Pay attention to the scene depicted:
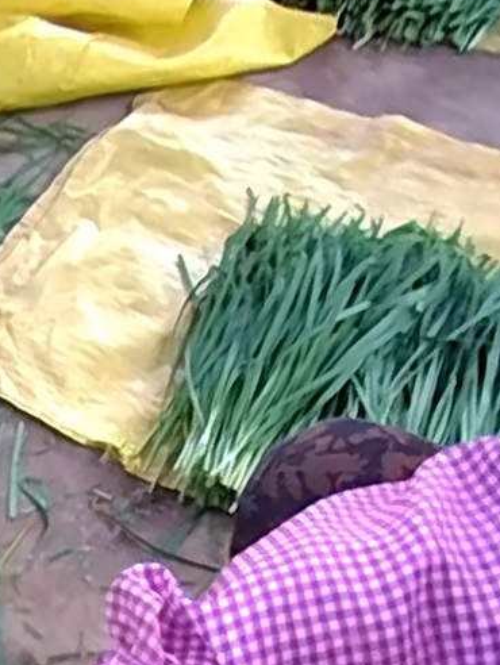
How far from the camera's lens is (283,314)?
34.56 inches

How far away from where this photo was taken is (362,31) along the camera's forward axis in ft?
4.30

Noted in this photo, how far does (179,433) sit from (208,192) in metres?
0.36

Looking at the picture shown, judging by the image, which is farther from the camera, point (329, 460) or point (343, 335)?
point (343, 335)

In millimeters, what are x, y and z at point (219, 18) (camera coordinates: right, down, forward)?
(-43, -402, 1277)

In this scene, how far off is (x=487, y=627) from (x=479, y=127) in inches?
38.13

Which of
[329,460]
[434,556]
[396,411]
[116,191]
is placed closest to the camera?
[434,556]

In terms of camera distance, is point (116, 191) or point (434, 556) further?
point (116, 191)

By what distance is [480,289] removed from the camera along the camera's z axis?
96.9cm

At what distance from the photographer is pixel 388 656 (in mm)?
327

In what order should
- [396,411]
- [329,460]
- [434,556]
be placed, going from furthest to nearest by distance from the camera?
[396,411]
[329,460]
[434,556]

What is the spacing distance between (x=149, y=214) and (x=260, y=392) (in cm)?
34.3

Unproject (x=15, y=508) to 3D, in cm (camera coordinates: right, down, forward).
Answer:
(-21.6, 16.2, 83.4)

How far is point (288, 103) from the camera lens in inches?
48.63

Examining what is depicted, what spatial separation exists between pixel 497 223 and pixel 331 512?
77.5 cm

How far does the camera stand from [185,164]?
113.4 cm

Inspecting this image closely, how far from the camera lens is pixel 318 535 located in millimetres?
358

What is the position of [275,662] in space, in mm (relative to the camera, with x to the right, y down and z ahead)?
(9, 115, 316)

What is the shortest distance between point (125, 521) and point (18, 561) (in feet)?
0.34

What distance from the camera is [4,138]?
119.6cm

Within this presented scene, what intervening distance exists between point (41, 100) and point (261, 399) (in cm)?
59.9

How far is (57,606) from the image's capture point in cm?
77.0
